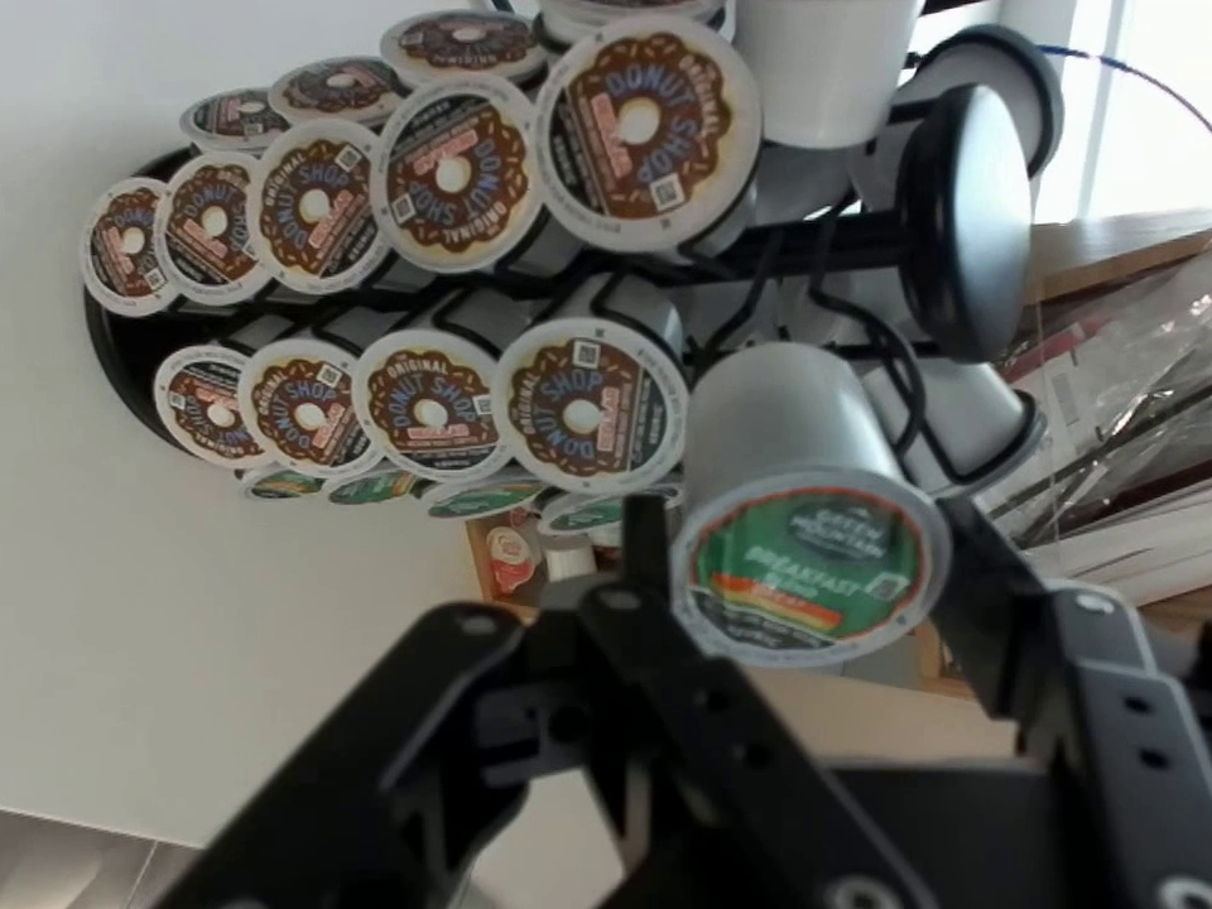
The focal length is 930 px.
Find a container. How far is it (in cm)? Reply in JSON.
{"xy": [814, 540], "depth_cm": 14.5}
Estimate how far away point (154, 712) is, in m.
0.406
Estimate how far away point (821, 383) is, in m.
0.165
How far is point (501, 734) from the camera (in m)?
0.114
